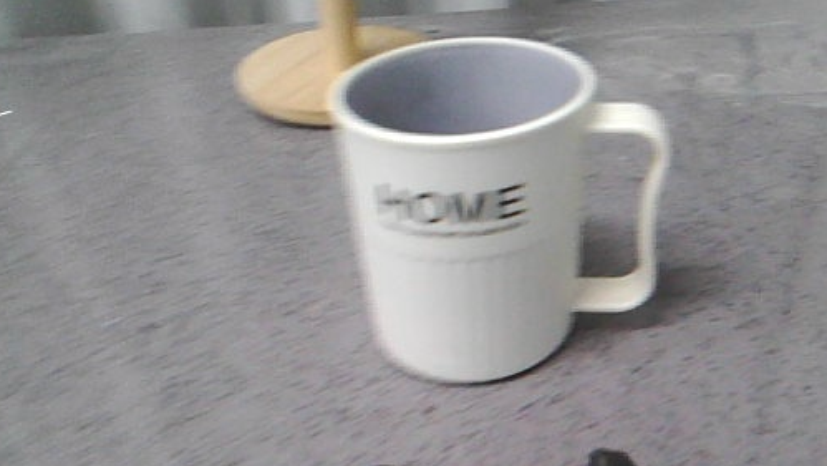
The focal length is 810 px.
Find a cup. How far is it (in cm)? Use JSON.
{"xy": [464, 249], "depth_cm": 25.6}
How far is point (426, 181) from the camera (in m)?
0.242
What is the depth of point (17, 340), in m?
0.326
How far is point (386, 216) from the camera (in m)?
0.256
